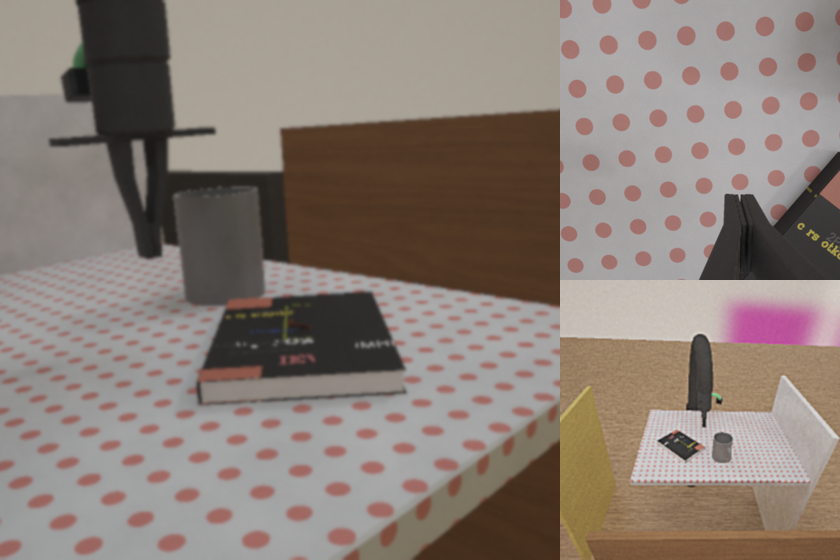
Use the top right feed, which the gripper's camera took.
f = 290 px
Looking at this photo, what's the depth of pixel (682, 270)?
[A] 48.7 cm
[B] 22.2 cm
[B] 22.2 cm
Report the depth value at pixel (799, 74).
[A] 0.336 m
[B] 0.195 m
[B] 0.195 m
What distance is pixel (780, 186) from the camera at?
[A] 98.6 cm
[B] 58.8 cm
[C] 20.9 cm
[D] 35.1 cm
[C] 20.9 cm
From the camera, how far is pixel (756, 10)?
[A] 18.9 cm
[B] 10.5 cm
[A] 18.9 cm
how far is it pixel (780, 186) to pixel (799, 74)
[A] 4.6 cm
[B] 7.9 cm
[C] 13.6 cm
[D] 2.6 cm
[B] 7.9 cm
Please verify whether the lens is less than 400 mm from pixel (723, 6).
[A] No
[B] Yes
[B] Yes
